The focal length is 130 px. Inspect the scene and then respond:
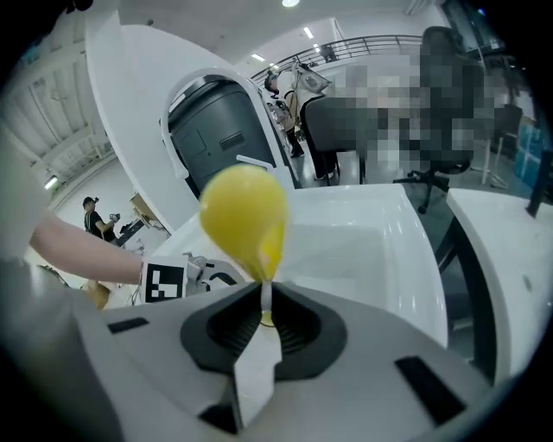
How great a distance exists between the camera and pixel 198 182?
745mm

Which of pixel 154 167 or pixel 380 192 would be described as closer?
pixel 380 192

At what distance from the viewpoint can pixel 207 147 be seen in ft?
1.89

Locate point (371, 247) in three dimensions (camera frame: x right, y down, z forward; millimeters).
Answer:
(185, 51, 200)

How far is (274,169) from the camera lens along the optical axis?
0.854 ft

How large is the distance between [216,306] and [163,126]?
0.32 meters

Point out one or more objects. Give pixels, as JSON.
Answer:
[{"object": "brush", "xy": [244, 216]}]

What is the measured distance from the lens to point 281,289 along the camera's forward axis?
0.09m

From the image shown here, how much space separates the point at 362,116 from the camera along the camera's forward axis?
64.3 cm

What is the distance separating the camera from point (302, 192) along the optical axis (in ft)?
1.10

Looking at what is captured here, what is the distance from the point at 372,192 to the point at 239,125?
0.58m

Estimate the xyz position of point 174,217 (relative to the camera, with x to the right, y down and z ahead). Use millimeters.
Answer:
(-559, -9, 663)

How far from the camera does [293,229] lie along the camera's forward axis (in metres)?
0.30

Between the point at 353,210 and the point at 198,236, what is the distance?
0.52 meters

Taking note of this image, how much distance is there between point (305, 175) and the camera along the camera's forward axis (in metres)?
1.81

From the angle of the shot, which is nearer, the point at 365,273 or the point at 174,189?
the point at 365,273

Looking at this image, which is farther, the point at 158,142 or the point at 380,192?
the point at 158,142

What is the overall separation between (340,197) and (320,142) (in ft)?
3.14
